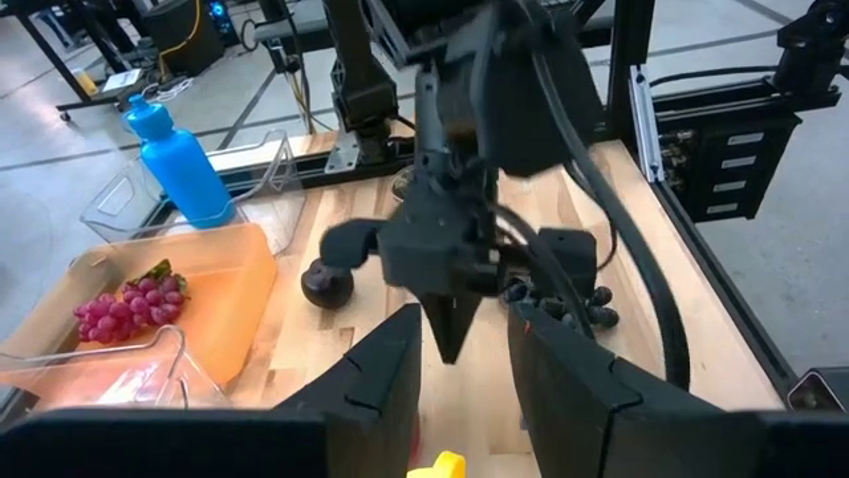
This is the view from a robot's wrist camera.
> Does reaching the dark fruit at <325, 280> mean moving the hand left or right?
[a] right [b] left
[b]
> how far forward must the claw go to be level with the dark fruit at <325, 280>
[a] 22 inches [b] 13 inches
[b]
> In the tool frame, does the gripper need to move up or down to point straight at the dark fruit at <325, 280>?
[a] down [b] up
[a]
